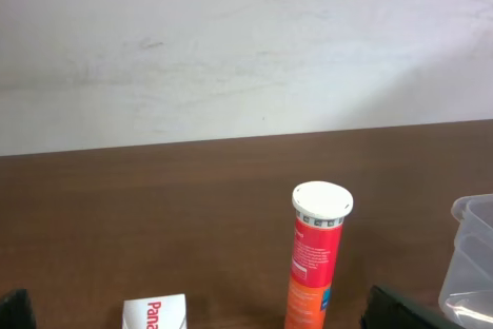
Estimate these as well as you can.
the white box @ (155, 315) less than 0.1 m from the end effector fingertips no
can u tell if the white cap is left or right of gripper right
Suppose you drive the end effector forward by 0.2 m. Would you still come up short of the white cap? no
